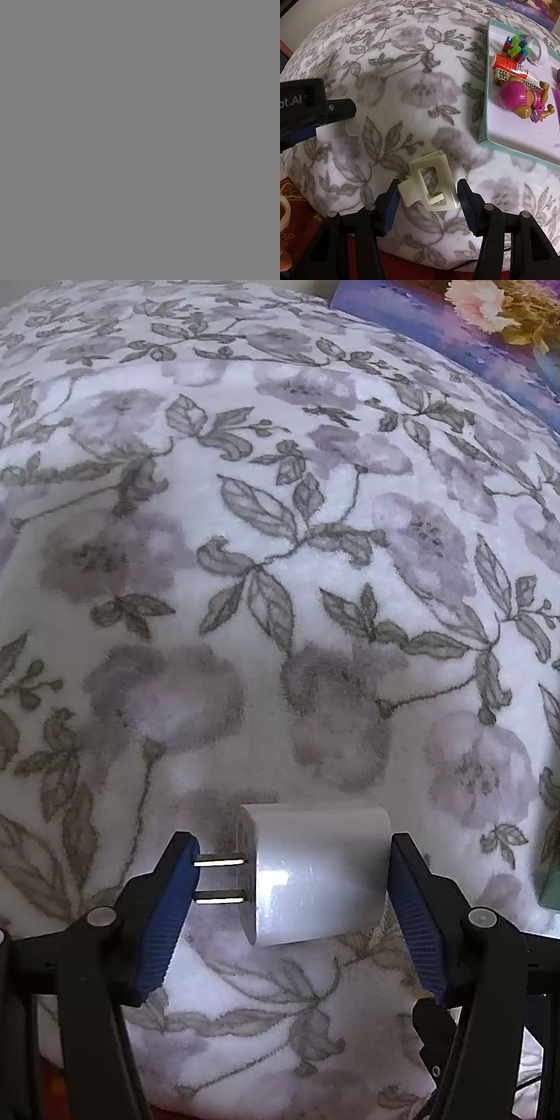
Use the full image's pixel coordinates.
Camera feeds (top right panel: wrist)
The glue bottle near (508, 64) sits 12.2 centimetres from the camera.
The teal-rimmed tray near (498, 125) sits 13.1 centimetres from the camera.
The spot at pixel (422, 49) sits 16.6 centimetres from the camera.
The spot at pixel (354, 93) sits 16.7 centimetres from the camera.
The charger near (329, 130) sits 10.5 centimetres from the camera.
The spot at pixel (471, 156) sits 13.2 centimetres from the camera.
